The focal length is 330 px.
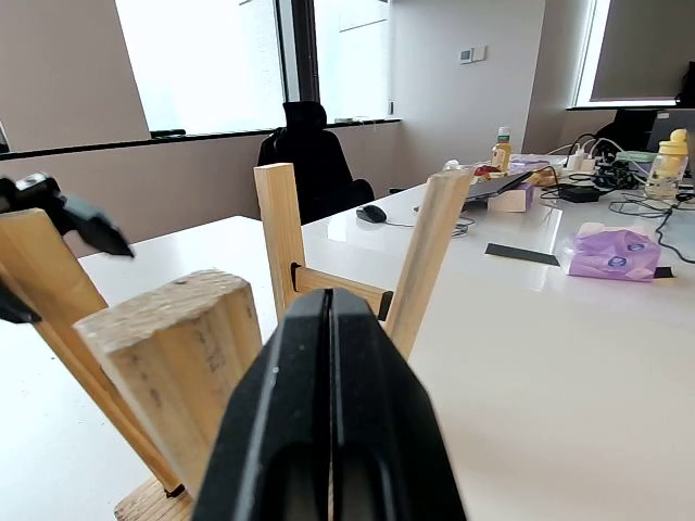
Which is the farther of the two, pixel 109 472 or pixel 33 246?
pixel 109 472

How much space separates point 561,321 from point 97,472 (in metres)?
0.55

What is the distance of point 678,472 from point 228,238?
0.84 metres

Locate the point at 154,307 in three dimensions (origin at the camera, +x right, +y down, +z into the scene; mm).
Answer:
(-47, 7, 86)

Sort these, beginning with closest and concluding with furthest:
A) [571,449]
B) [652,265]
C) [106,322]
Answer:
[106,322], [571,449], [652,265]

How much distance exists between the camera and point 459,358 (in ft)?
1.29

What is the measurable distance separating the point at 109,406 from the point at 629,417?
431 mm

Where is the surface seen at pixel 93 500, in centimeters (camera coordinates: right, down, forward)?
(-19.8, 18.1, 26.5)

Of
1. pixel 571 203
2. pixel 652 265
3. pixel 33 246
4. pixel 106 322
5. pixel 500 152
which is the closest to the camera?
pixel 106 322

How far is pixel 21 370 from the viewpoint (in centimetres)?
41.5

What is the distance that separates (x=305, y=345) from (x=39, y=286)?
0.17m

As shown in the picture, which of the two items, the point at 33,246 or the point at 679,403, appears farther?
the point at 679,403

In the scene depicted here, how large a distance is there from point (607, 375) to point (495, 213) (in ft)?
2.08

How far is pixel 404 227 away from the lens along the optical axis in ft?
2.78

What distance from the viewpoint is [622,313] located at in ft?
1.50

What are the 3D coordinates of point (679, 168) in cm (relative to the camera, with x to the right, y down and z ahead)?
(93.8, -30.3, 89.2)

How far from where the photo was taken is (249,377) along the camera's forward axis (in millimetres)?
68

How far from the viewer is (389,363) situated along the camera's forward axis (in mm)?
69

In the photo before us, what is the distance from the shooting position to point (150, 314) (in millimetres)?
83

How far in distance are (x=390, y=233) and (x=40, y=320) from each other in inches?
27.85

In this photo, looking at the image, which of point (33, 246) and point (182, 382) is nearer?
point (182, 382)

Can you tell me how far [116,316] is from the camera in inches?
3.36

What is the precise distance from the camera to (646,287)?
51.7 centimetres
